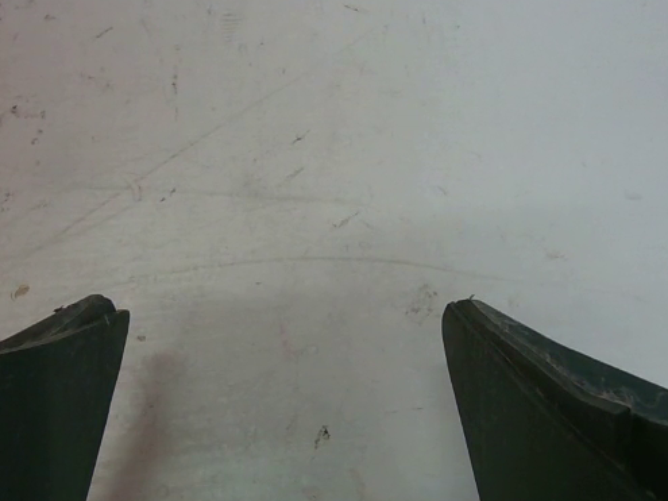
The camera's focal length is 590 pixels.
Query: Is the point at (273, 407) nearer to the point the photo was taken from than the point at (448, 81)?
Result: Yes.
Query: Am I right that the point at (521, 64) is closer to the camera than the point at (195, 447), or not?
Result: No.
Query: Please report the distance between the lens and the point at (132, 432). (in centimeters) Reply in plain English.
Result: The point at (132, 432) sits about 17.0 cm away.
Query: Has the point at (591, 373) got more than 20 cm of space between it and the camera?
Result: No.
Query: how far away is the point at (617, 169) from the camera in this shot
(in centimeters) Reply in plain English.
Result: It's about 23.6 cm away.
